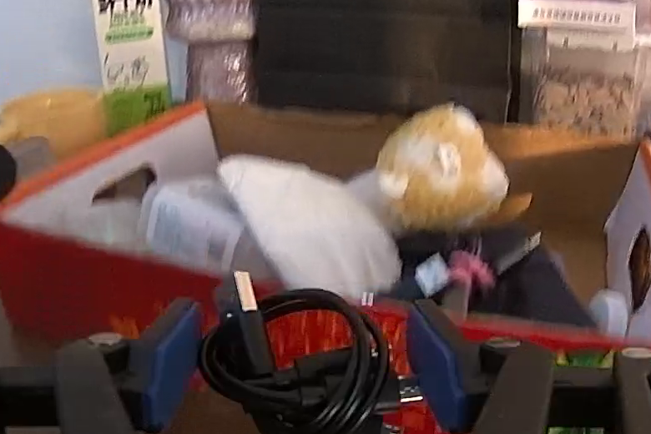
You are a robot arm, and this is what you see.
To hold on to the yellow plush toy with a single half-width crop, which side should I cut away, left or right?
left
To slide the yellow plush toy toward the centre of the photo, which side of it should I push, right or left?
right
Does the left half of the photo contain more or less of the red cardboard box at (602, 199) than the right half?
less
